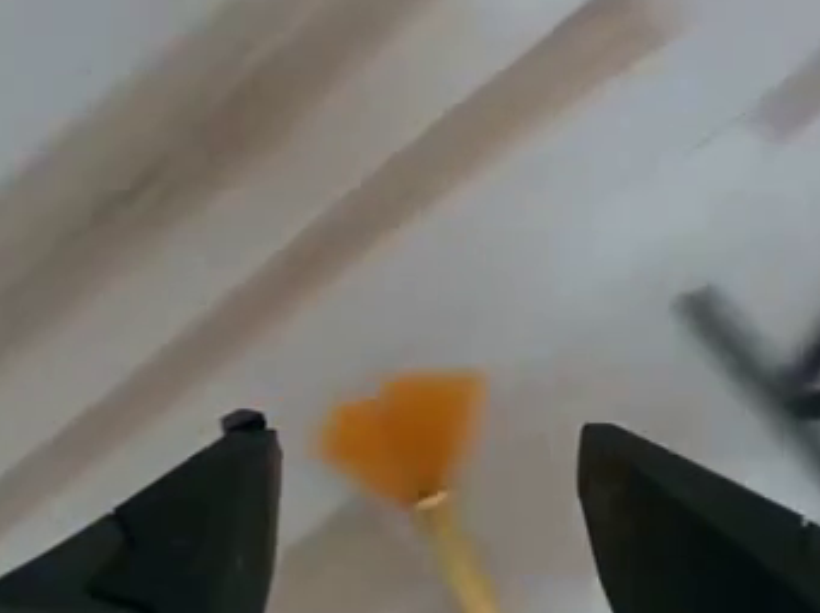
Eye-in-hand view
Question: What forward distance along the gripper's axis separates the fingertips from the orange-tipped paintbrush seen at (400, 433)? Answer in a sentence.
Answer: Ignoring sideways offset, the orange-tipped paintbrush seen at (400, 433) is ahead of the fingertips along the tool axis by 34 millimetres.

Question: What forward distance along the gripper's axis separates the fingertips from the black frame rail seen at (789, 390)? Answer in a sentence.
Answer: Ignoring sideways offset, the black frame rail seen at (789, 390) is ahead of the fingertips along the tool axis by 35 millimetres.

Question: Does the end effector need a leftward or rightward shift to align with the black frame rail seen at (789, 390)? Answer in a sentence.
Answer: The side of the gripper that the black frame rail seen at (789, 390) is on is the right.

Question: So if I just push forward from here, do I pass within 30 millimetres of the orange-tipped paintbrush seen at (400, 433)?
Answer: Yes.

